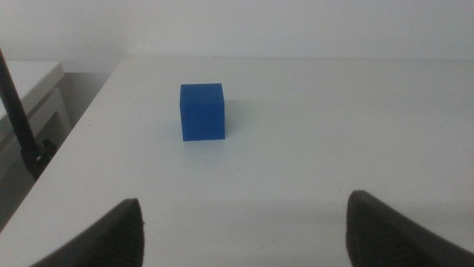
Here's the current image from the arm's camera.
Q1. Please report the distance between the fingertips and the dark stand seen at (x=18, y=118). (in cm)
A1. ~42.9 cm

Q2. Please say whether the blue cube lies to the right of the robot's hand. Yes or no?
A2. no

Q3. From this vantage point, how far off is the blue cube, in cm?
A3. ~37.9 cm

